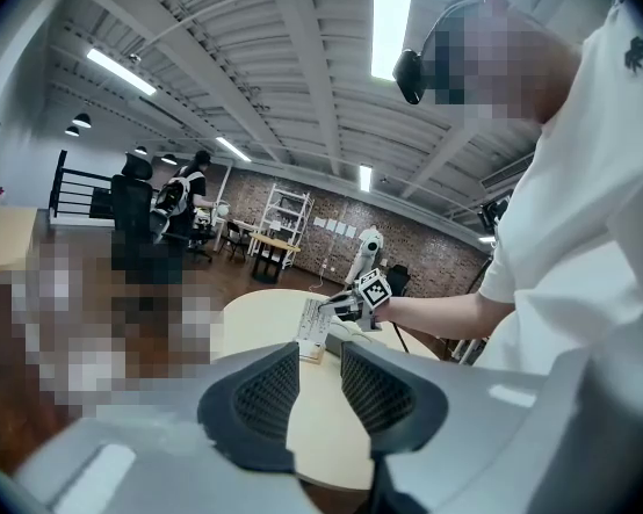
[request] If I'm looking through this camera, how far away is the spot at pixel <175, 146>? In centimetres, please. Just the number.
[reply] 463.3
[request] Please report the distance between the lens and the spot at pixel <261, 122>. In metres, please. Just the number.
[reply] 2.831
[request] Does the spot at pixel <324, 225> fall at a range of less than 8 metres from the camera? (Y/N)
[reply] Y
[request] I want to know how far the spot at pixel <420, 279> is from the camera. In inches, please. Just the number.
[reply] 166.4
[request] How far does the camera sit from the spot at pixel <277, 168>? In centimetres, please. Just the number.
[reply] 450.9
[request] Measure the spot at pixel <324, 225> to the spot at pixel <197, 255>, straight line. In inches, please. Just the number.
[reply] 118.0
